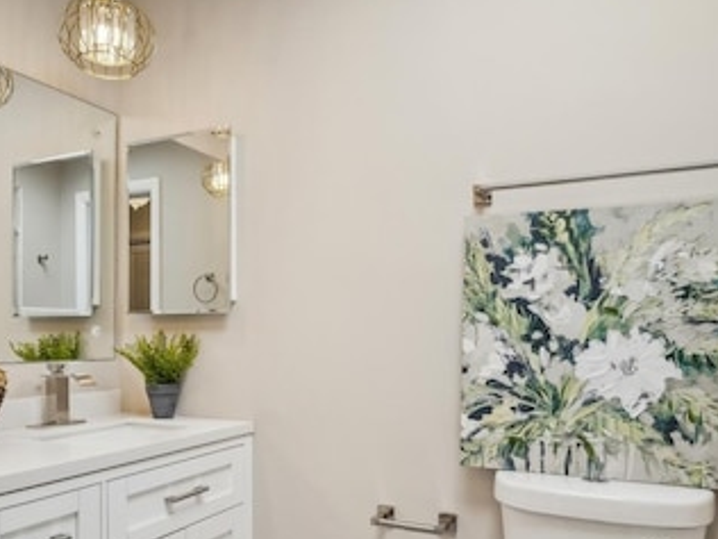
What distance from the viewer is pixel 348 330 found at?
6.20ft

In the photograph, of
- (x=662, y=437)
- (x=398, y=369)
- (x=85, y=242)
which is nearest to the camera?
(x=662, y=437)

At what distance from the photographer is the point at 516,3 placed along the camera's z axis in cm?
182

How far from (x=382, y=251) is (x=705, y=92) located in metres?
0.83

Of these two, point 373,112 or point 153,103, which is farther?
point 153,103

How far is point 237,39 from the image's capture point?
2171 mm

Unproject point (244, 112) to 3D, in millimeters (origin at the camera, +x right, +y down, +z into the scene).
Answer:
(-363, -477, 2129)

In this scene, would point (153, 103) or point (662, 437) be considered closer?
point (662, 437)

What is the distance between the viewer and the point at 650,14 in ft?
5.52

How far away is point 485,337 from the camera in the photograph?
1704 mm

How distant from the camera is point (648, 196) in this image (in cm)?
162

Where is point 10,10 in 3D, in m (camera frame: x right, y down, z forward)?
(-1.03, -0.75, 2.00)

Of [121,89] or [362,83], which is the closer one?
[362,83]

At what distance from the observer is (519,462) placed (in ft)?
5.35

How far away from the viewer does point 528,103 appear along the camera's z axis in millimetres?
1771

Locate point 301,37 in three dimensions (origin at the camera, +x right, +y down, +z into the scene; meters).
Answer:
(-0.18, -0.68, 2.07)

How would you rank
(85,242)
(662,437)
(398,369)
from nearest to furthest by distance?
(662,437)
(398,369)
(85,242)

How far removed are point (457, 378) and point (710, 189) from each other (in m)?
0.71

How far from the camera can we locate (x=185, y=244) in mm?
2130

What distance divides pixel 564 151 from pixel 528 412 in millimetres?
644

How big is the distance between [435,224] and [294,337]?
53 centimetres

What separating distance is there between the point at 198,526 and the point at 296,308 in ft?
2.22

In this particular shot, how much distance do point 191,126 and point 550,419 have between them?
1.43 metres
